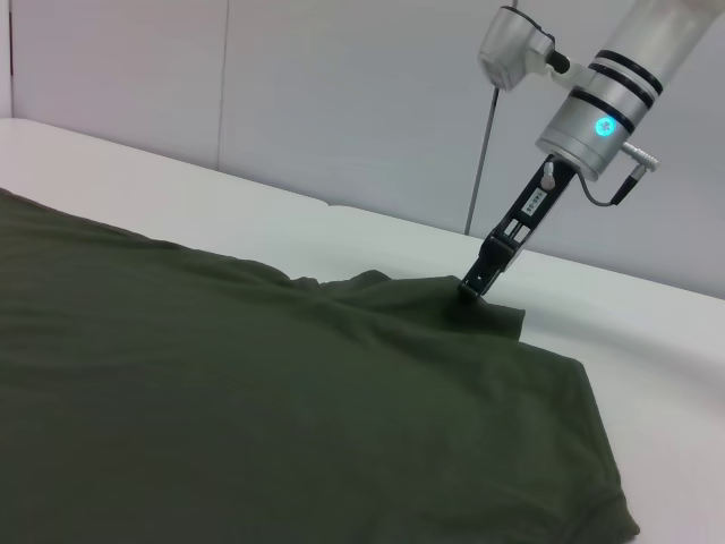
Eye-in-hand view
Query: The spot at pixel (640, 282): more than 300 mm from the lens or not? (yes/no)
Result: yes
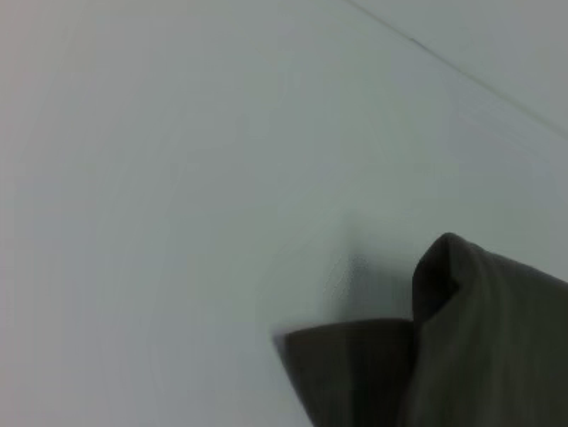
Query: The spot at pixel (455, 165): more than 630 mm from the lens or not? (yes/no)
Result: no
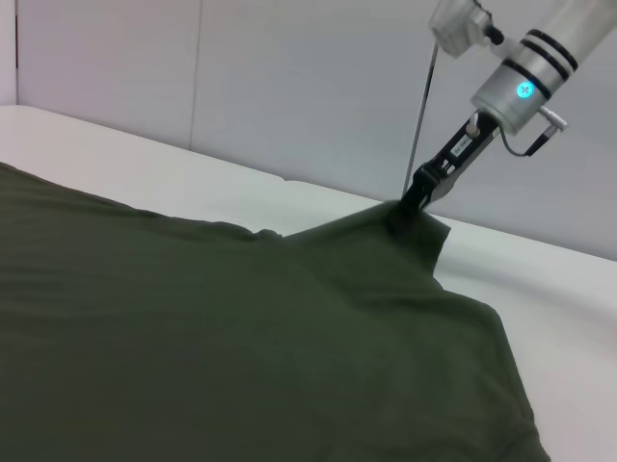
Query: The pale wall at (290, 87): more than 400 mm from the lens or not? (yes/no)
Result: yes
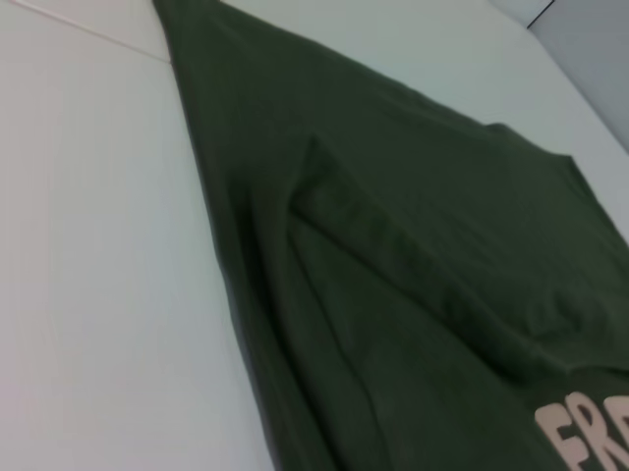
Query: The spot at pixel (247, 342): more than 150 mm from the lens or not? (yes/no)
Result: yes
